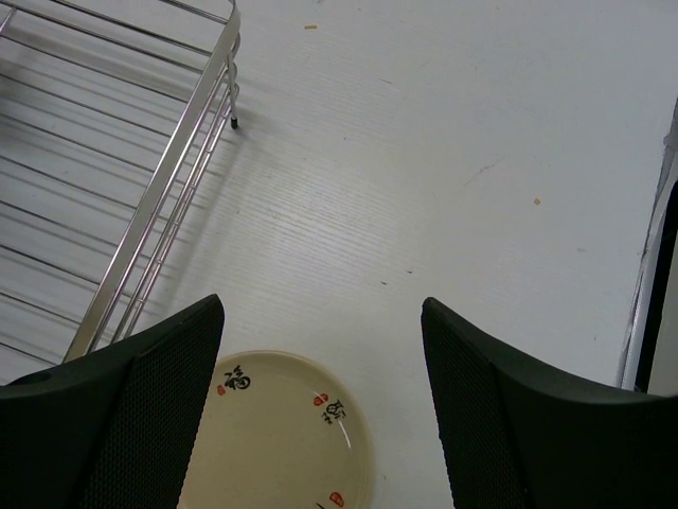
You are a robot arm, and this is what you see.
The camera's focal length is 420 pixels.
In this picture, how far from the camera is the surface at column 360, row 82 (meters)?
0.354 meters

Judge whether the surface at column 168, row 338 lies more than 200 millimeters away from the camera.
No

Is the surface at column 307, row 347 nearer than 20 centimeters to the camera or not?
No

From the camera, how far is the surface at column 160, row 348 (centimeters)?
9.8 centimeters

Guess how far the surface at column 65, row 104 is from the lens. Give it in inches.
13.5 inches

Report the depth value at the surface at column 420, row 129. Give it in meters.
0.347 meters

